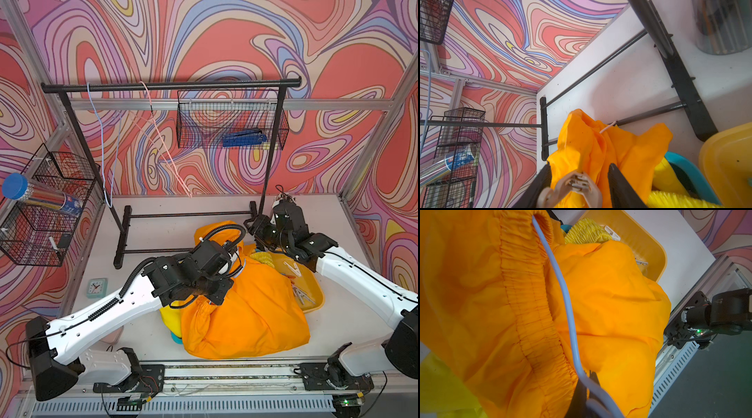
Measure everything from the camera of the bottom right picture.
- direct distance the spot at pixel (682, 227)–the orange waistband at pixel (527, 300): 582 mm
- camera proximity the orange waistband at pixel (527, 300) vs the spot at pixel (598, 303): The orange waistband at pixel (527, 300)
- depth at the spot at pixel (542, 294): 124 mm
